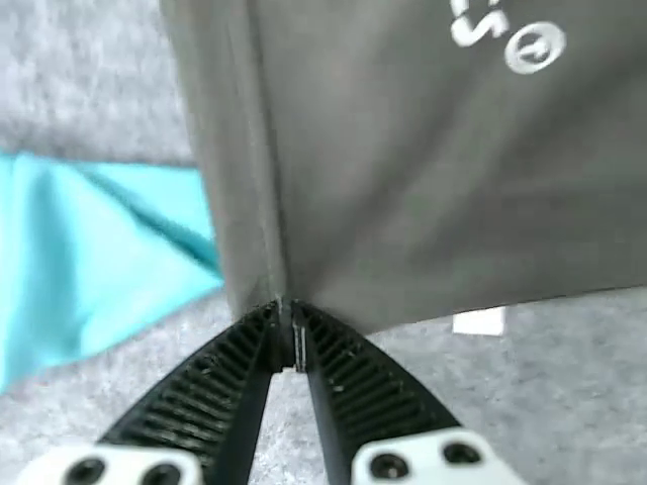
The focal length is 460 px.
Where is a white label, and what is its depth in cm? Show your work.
Pixel: (479, 322)
Opposite edges: (453, 321), (503, 321)
Size in pixels = 503 - 453 = 50 px
Real size ~ 1.5 cm
Depth = focal length * real size / size in pixels = 460 * 1.5 / 50 = 13.8 cm
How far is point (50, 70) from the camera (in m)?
0.128
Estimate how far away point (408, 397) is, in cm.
8.9
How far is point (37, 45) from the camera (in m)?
0.127
